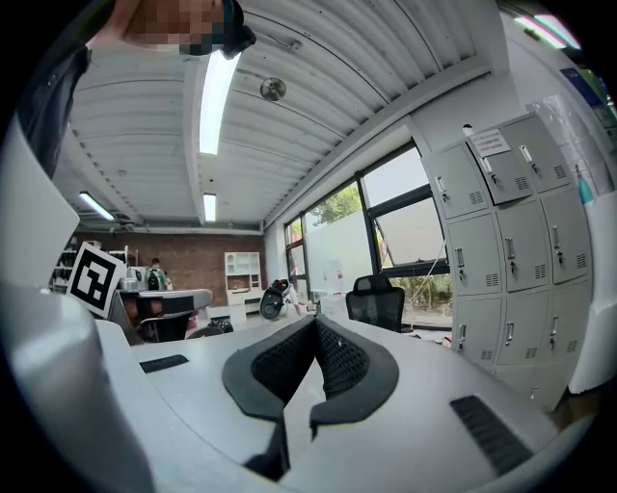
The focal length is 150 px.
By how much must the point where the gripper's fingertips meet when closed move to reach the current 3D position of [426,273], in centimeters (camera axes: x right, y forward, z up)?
(119.0, 118.4, -23.6)

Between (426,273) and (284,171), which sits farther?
(284,171)

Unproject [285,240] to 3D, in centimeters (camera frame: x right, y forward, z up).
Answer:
(-78.0, 396.9, 17.3)

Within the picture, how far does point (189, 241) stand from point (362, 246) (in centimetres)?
445.6

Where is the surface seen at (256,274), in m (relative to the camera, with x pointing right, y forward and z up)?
(-1.711, 4.140, -0.855)

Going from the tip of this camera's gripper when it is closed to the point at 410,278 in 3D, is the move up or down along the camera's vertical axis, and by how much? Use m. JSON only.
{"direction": "down", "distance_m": 0.342}

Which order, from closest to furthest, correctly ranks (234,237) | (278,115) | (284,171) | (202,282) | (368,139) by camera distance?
1. (278,115)
2. (368,139)
3. (284,171)
4. (202,282)
5. (234,237)

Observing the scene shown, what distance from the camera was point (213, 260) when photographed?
3.703 m

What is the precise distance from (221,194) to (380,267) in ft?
10.409

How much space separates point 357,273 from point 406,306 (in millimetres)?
823

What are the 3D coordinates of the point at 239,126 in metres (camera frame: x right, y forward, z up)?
(-0.863, 1.290, 1.394)

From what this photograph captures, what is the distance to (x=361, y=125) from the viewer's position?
145.9 centimetres

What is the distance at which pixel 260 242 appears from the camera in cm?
457.0

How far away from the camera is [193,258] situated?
11.123ft

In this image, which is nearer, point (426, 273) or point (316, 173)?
point (426, 273)

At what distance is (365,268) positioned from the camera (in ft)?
6.532

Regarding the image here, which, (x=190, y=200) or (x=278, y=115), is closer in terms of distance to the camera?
(x=278, y=115)

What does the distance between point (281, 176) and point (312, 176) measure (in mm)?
587

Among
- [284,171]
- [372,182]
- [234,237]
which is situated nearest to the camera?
[372,182]

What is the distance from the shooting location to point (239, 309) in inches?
136.24

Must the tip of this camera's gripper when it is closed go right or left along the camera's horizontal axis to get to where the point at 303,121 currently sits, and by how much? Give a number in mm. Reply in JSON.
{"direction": "left", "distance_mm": 119}

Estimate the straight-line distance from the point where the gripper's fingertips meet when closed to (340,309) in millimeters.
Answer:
1703

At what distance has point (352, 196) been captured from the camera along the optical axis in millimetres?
2183

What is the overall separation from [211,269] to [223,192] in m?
2.344

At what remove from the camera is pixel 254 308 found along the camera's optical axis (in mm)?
3967

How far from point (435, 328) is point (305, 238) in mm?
2764

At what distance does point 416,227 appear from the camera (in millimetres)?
1502
